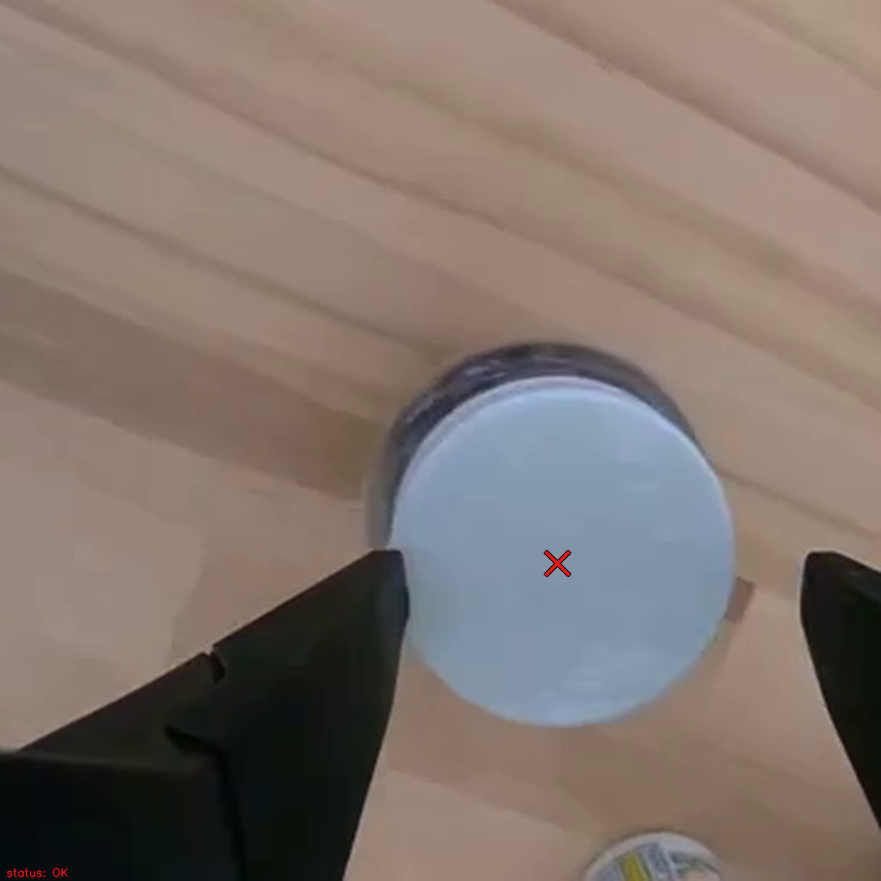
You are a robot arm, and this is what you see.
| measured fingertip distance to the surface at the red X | 1.0 cm |
